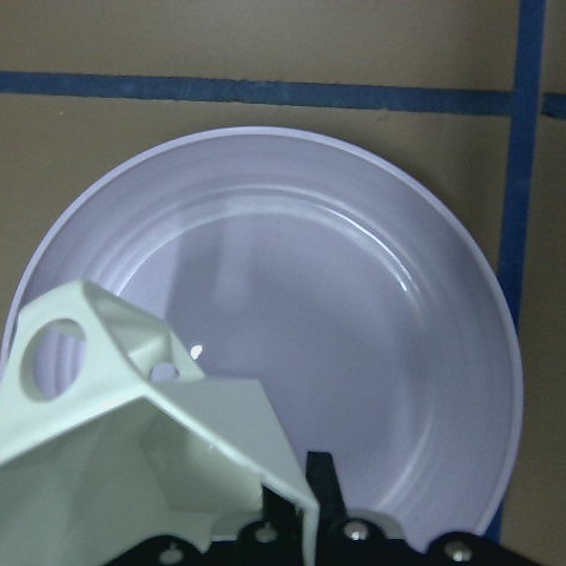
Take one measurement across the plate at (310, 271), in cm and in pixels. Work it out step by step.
True span: about 18.7 cm
Edges: (69, 208), (520, 405)
Span in the image = sqrt((520 - 69)^2 + (405 - 208)^2) = 492 px
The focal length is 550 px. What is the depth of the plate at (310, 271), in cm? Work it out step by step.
Distance = focal length * true span / span in the image = 550 * 18.7 / 492 = 20.9 cm
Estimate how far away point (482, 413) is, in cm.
20.7
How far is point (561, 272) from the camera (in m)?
0.217
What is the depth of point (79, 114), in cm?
23.9
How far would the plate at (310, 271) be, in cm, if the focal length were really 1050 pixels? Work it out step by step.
Distance = focal length * true span / span in the image = 1050 * 18.7 / 492 = 39.9 cm
